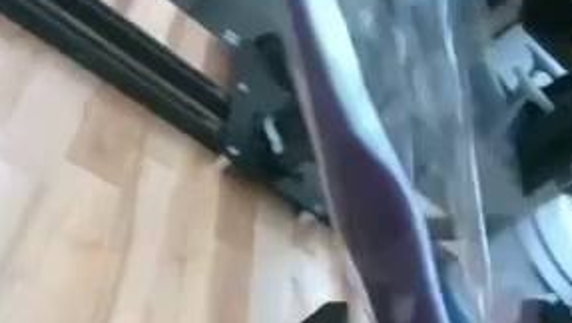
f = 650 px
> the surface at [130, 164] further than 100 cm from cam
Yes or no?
no
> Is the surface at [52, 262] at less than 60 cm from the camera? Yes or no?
yes
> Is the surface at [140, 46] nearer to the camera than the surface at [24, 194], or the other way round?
the surface at [24, 194]
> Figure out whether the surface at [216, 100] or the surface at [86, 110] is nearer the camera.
the surface at [86, 110]
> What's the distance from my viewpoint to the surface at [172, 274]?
50.4 cm
